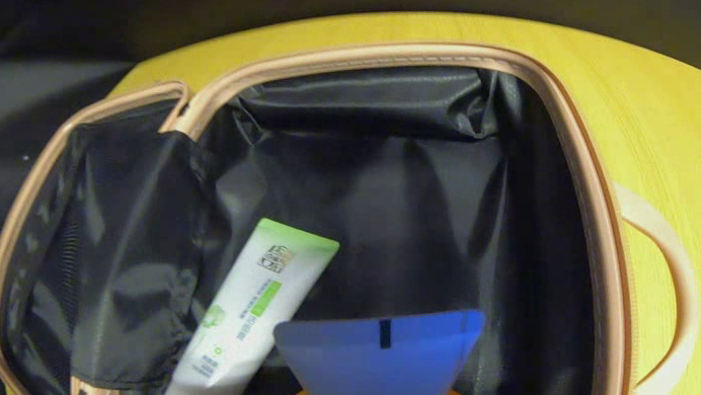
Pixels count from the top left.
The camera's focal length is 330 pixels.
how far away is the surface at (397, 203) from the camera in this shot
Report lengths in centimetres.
19.7 centimeters.
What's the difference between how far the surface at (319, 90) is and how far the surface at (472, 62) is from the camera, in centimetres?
The gap is 3.1 centimeters.
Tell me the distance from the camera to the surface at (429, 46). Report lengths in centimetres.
17.9 centimeters.
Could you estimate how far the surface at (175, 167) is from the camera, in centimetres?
The camera is 17.1 centimeters from the surface at (175, 167).
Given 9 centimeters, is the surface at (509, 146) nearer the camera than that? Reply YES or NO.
NO.
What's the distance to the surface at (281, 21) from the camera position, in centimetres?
Maybe 37.6 centimeters.
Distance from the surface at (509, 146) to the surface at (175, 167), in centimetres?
Close to 20.6 centimeters.
